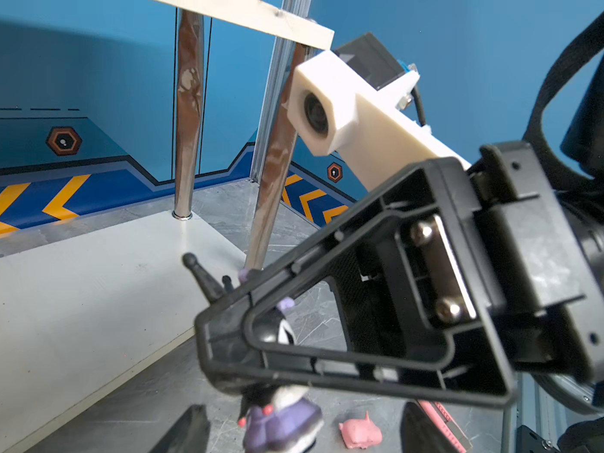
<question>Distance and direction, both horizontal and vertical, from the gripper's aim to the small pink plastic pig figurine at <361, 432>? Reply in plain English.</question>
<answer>2.7 in to the right and 9.3 in down in the tool frame.</answer>
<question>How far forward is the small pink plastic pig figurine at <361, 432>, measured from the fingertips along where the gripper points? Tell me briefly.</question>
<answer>Around 5.9 in forward.</answer>
